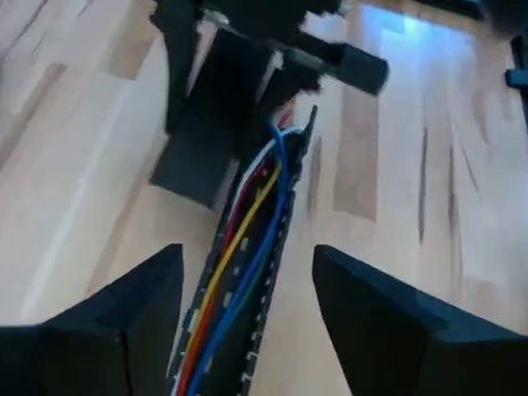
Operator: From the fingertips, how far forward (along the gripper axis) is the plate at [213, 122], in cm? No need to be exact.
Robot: 16
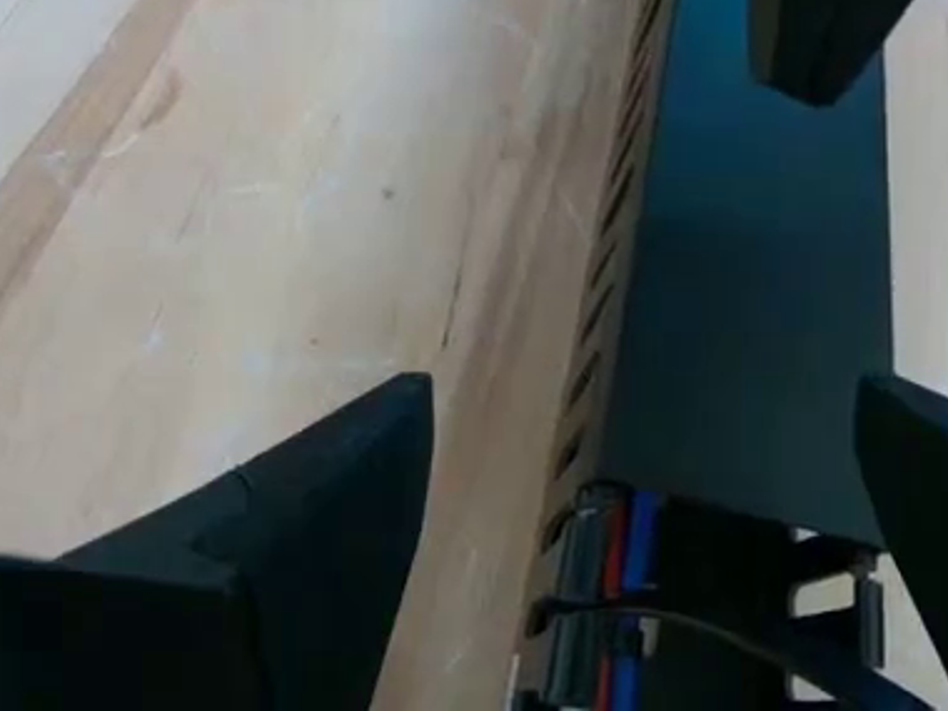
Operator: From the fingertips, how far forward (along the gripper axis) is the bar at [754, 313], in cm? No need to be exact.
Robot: 3
